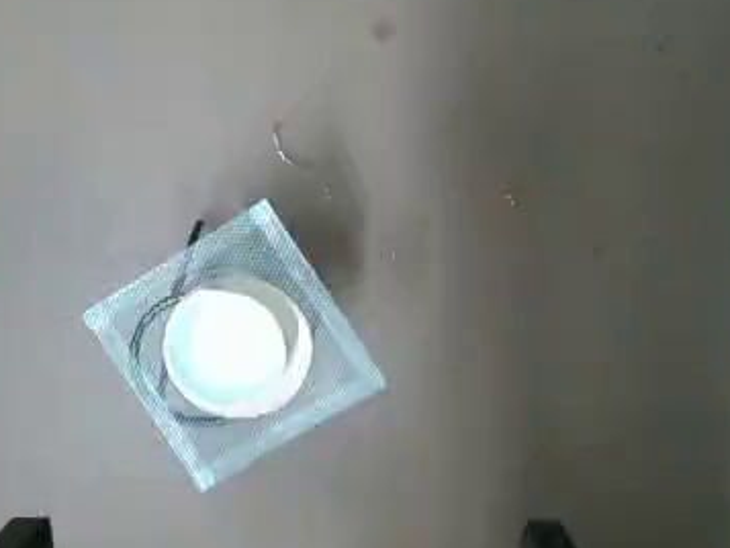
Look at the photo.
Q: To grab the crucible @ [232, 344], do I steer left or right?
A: left
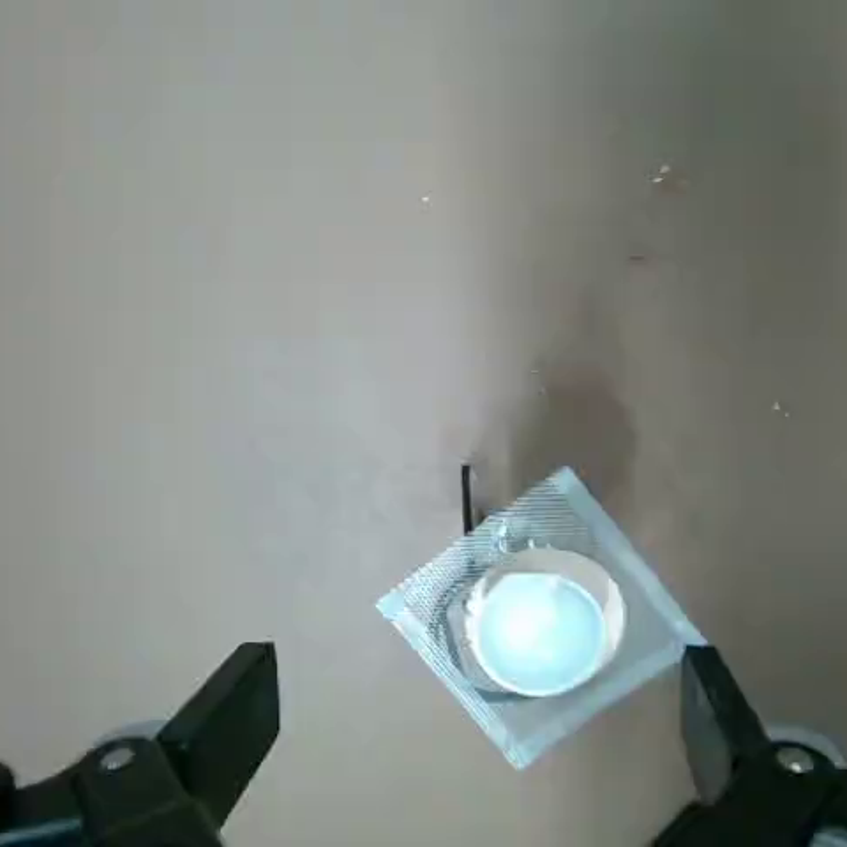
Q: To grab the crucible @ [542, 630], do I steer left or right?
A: right
